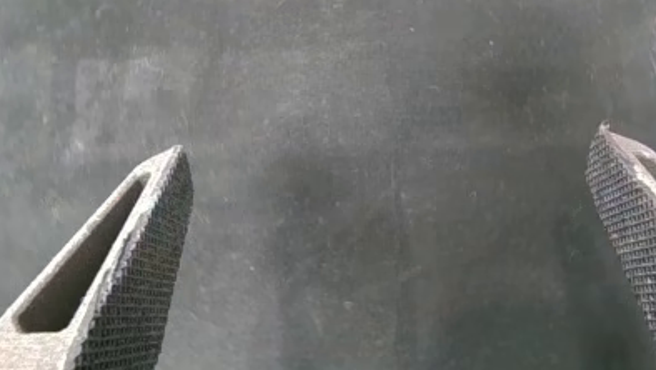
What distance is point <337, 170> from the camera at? 196 millimetres
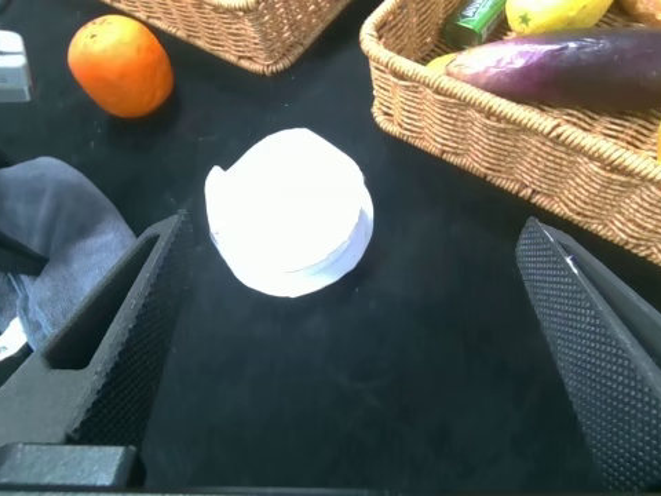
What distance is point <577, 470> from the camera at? 213 millimetres
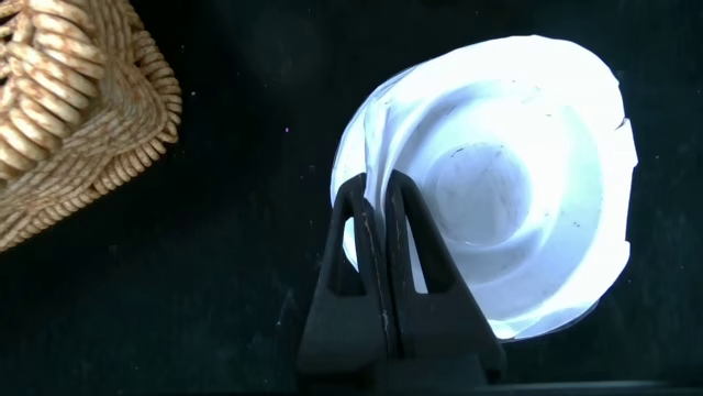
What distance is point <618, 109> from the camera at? 115 millimetres
